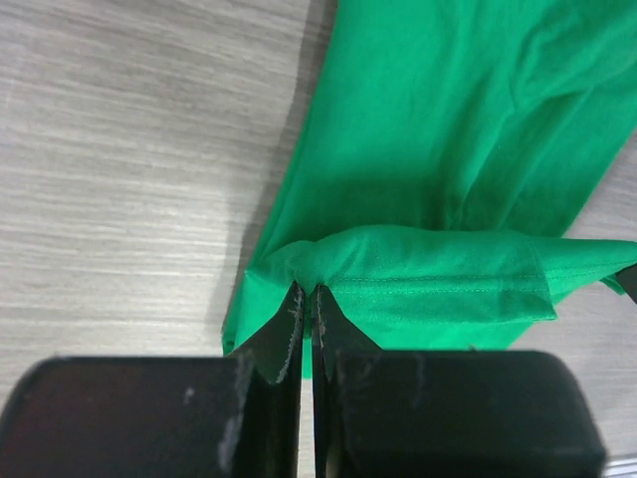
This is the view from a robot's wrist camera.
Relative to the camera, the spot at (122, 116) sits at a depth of 0.161 m.
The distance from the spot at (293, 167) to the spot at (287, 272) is 0.055 m.
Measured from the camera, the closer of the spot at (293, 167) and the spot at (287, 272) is the spot at (287, 272).
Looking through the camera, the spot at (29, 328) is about 0.204 m away.
